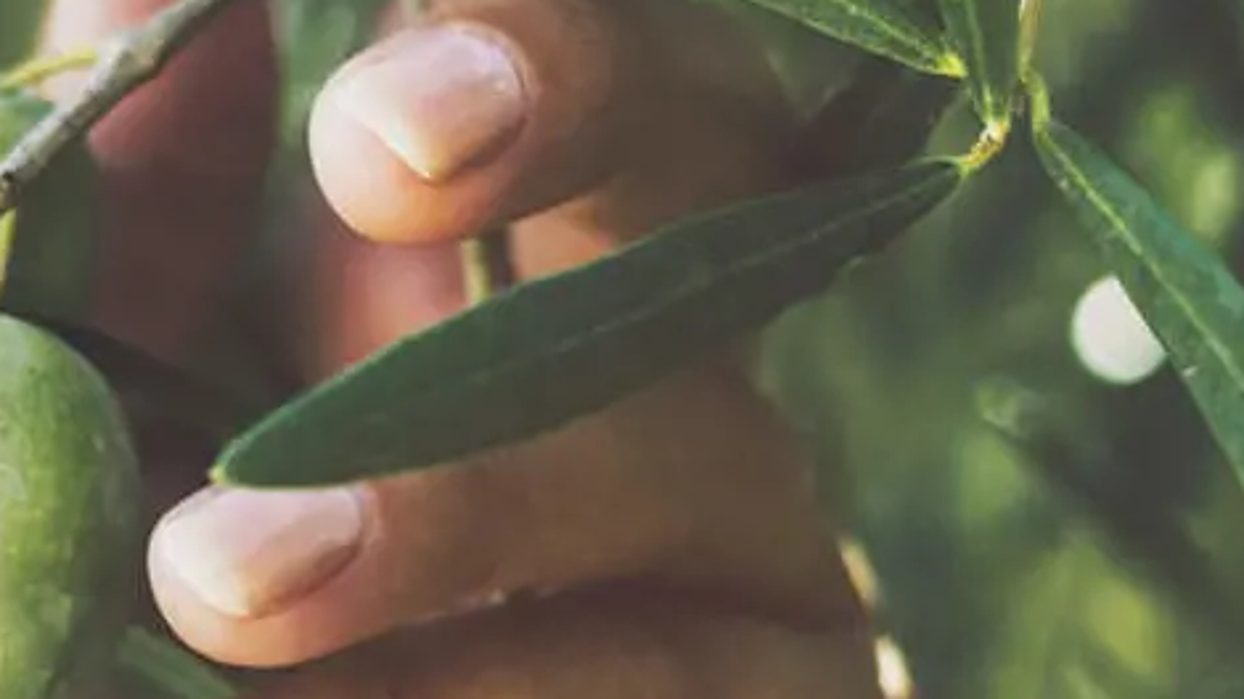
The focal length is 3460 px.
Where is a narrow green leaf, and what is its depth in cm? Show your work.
Location: (580, 332)
Endpoints: (226, 480), (956, 178)
Size in pixels = √((956 - 226)² + (480 - 178)²) = 790 px
Actual size ≈ 5.2 cm
Depth = focal length · actual size / size in pixels = 3460 · 5.2 / 790 = 22.8 cm
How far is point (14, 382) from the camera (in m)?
0.242
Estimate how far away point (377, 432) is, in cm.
21.8
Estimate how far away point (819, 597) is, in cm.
30.0
